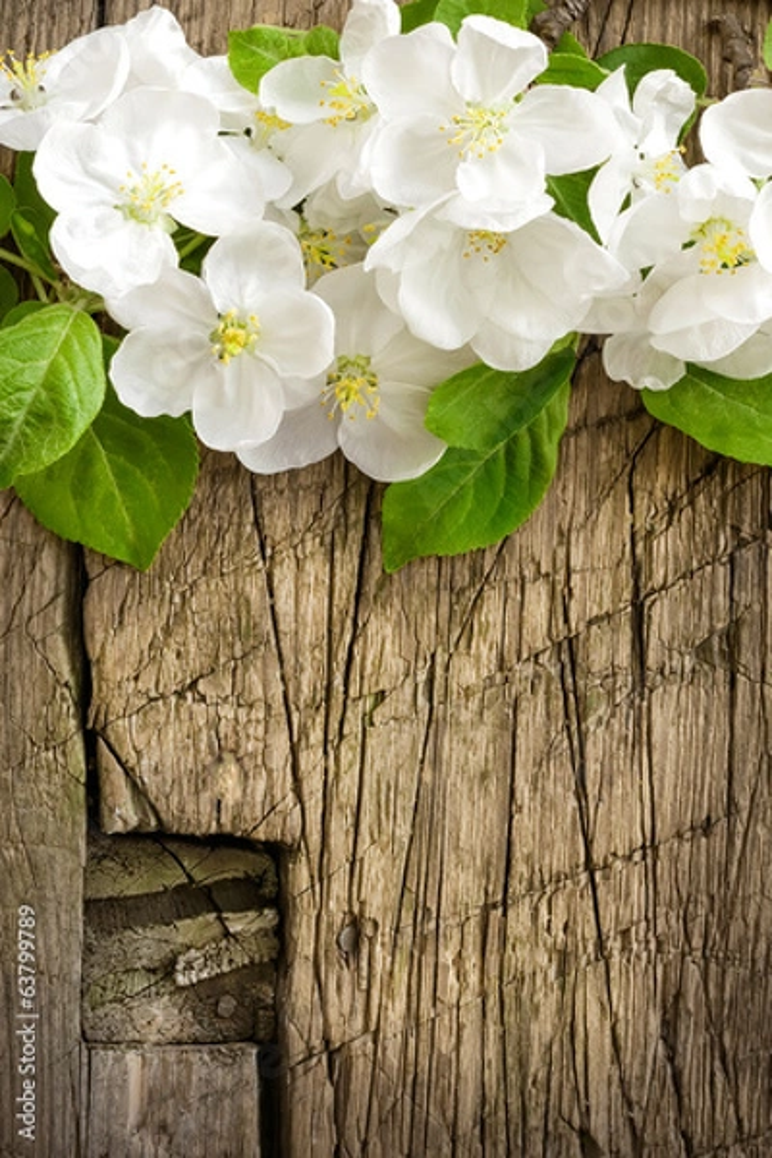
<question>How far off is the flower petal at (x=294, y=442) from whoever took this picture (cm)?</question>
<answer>About 40.3 centimetres.</answer>
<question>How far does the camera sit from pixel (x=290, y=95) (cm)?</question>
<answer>About 38.9 centimetres.</answer>
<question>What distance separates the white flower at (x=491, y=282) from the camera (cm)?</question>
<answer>About 38.9 centimetres.</answer>
